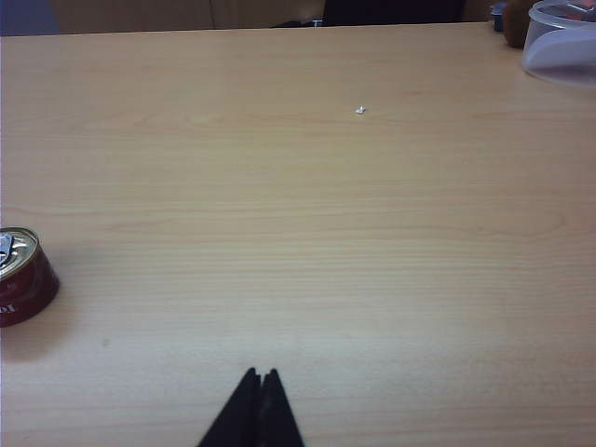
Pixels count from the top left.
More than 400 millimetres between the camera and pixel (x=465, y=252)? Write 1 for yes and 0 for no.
0
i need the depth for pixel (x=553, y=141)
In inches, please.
roughly 17.2 inches
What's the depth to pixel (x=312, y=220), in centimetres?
roughly 33.9 centimetres
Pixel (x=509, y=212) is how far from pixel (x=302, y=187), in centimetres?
roughly 17.2 centimetres
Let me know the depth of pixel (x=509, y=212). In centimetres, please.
roughly 34.1 centimetres
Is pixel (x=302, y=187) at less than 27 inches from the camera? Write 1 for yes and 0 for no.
1
